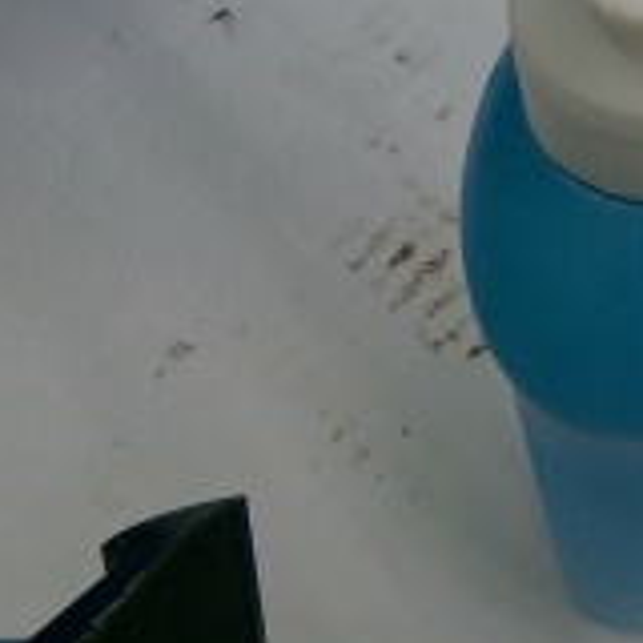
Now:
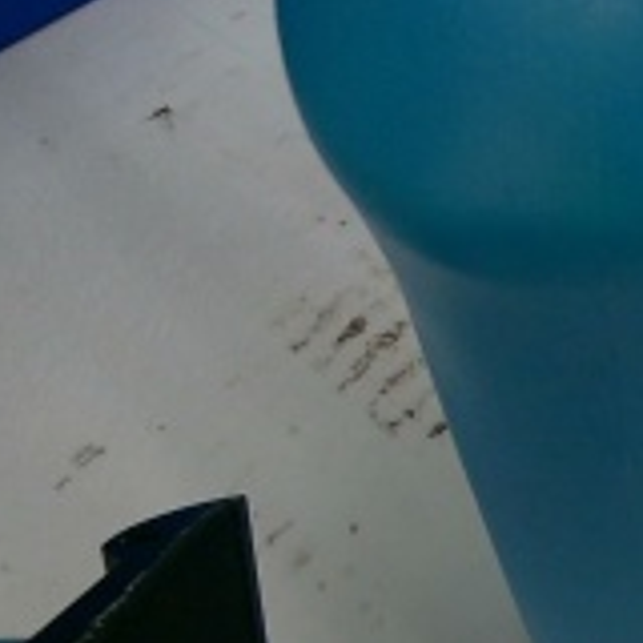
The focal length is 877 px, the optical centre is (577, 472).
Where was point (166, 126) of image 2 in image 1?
[227, 30]
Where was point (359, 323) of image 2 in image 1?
[408, 248]
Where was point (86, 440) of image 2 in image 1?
[176, 336]
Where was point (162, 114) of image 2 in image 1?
[222, 17]
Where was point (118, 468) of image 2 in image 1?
[206, 363]
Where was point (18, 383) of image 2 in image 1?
[112, 279]
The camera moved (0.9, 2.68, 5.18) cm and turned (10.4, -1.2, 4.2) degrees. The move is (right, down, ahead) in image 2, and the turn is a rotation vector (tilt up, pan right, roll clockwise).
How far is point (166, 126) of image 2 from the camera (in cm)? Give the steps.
Match in image 1: (227, 30)
Lens distortion: small
Without the rotation = (227, 30) rotated by (-10.4, 1.2, -4.2) degrees = (247, 241)
Disparity in y = 241 - 126 = 115 px
Pixels from centre = 241 - 472 = -231 px
Depth = (focal length * move down - pixels from centre * move ahead) / disparity = (877 * 2.68 - (-231) * 5.18) / 115 = (2350.36 - (-1196.58)) / 115 = 3546.94 / 115 = 30.8 cm
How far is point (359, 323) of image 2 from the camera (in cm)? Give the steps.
Match in image 1: (408, 248)
Lens distortion: small
Without the rotation = (408, 248) rotated by (-10.4, 1.2, -4.2) degrees = (422, 424)
Disparity in y = 424 - 323 = 101 px
Pixels from centre = 424 - 472 = -48 px
Depth = (focal length * move down - pixels from centre * move ahead) / disparity = (877 * 2.68 - (-48) * 5.18) / 101 = (2350.36 - (-248.64)) / 101 = 2599 / 101 = 25.7 cm
